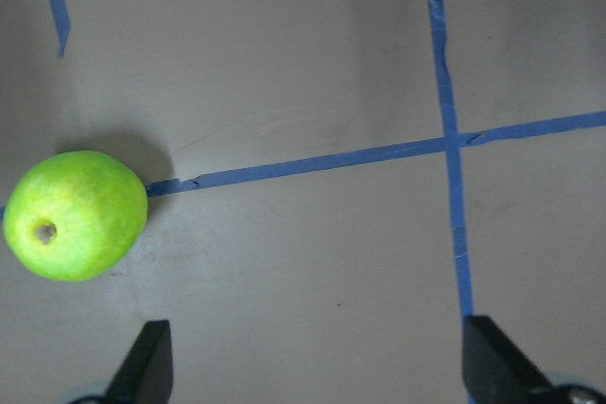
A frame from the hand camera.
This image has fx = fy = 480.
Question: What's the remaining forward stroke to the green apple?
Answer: approximately 0.112 meters

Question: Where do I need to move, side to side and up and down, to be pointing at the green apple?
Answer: left 0.126 meters; up 0.013 meters

